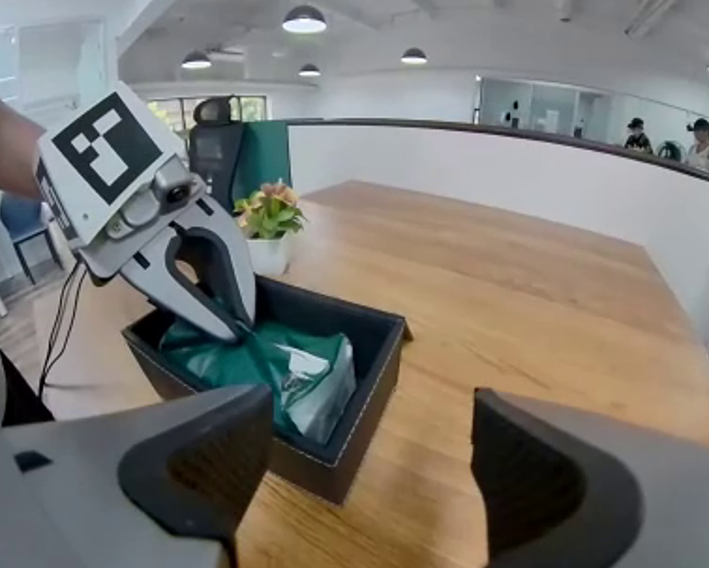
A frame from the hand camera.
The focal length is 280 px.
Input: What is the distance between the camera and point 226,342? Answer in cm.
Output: 21.5 cm.
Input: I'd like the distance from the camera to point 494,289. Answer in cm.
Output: 42.4 cm.
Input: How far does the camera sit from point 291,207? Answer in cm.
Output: 41.1 cm.
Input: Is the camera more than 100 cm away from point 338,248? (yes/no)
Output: No.
